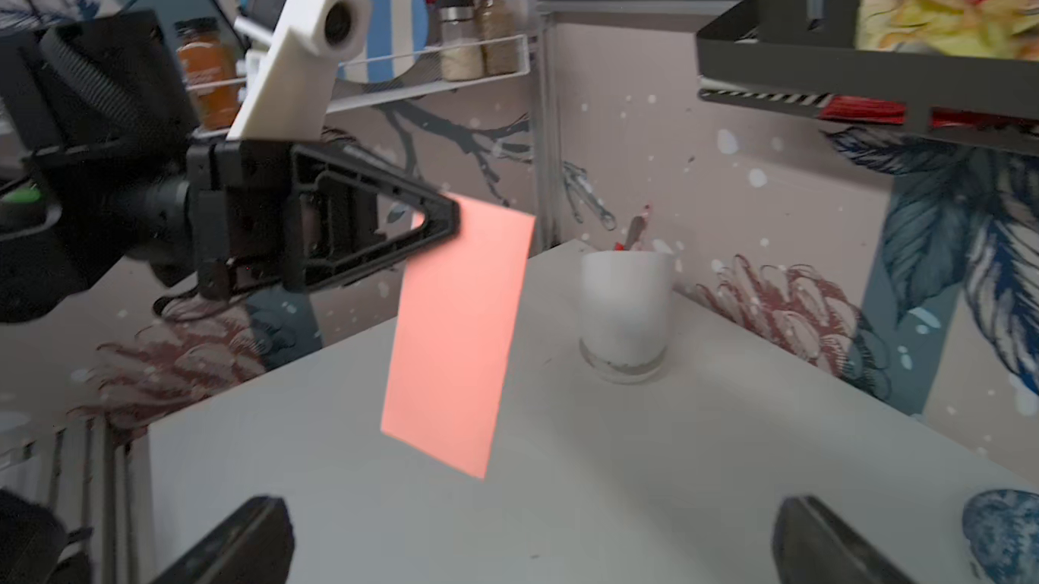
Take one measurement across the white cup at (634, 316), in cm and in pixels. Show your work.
Physical span ≈ 10.6 cm
Edges: (580, 313), (669, 318)
Span in pixels = √((669 − 580)² + (318 − 313)²) = 89 px
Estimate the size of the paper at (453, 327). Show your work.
Physical span ≈ 11.4 cm
Edges: (429, 455), (478, 201)
Span in pixels = √((478 − 429)² + (455 − 201)²) = 259 px
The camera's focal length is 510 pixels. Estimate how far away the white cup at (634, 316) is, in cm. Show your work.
Depth = focal length × physical span / span in pixels = 510 × 10.6 / 89 = 60.7 cm
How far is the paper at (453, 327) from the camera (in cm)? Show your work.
Depth = focal length × physical span / span in pixels = 510 × 11.4 / 259 = 22.4 cm
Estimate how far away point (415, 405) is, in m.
0.24
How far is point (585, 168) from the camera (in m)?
0.93
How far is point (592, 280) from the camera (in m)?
0.60
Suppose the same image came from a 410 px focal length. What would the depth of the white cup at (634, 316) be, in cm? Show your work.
Depth = focal length × physical span / span in pixels = 410 × 10.6 / 89 = 48.8 cm
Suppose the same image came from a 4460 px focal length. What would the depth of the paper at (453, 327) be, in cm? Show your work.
Depth = focal length × physical span / span in pixels = 4460 × 11.4 / 259 = 196.3 cm
